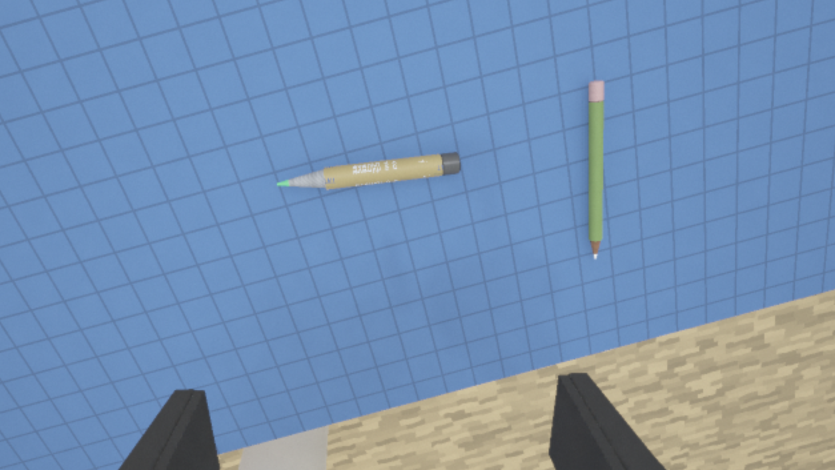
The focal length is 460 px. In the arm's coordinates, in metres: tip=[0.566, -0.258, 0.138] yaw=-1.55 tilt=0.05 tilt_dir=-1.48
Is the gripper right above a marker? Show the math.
Marker: pixel (380, 172)
Going straight down, the gripper lands at: (359, 164)
Gap right in the picture ≈ 0.014 m
Gap up in the picture ≈ -0.004 m
Picture right, in the arm's axes = (cos(yaw), sin(yaw)) = (cos(-1.55), sin(-1.55)) = (0.021, -1.000)
Picture up, in the arm's axes = (-sin(yaw), cos(yaw)) = (1.000, 0.021)
Move = gap right × picture right + gap up × picture up = 0.014 × (0.021, -1.000) + (-0.004) × (1.000, 0.021) = (-0.004, -0.014) m
New position = tip + move = (0.566, -0.258) + (-0.004, -0.014) = (0.562, -0.272) m
Length of the move = √((-0.004)² + (-0.014)²) = 0.015 m
Lined up (within 0.02 m)? 0.015 < 0.02, so yes
